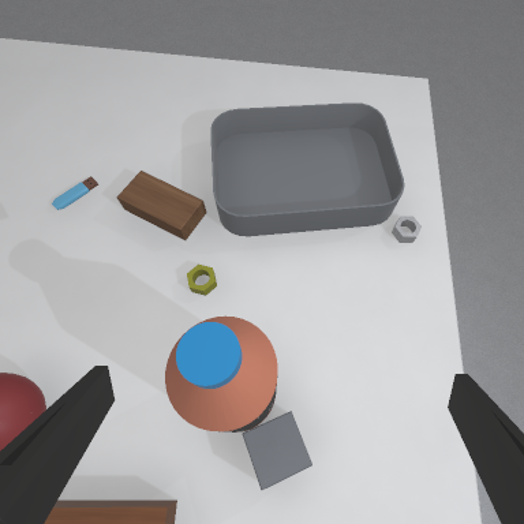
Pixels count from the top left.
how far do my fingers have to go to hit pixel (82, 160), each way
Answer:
left 24.6cm, up 1.2cm, forward 36.6cm
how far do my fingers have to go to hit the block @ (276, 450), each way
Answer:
left 1.1cm, down 17.1cm, forward 12.9cm
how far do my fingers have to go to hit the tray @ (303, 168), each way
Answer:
right 1.2cm, up 0.2cm, forward 37.3cm
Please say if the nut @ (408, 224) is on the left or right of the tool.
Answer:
right
